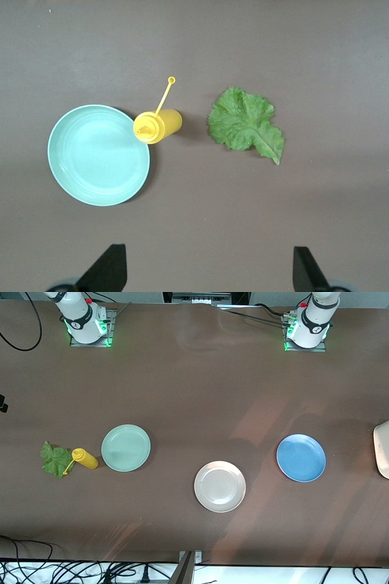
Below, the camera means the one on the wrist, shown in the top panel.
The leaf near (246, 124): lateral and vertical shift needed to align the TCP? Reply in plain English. 4.4 cm right and 6.1 cm up.
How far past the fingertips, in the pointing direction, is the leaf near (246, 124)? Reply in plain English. About 39.0 cm, forward only.
